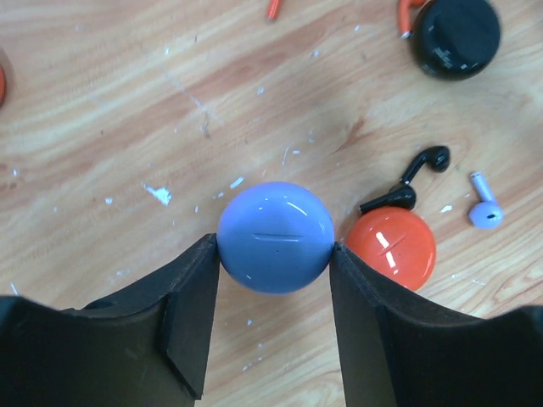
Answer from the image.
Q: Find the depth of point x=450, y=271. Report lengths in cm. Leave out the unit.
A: 19.7
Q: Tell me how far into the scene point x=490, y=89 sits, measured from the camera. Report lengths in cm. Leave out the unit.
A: 20.1
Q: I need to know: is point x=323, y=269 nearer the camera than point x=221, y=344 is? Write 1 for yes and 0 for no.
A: 1
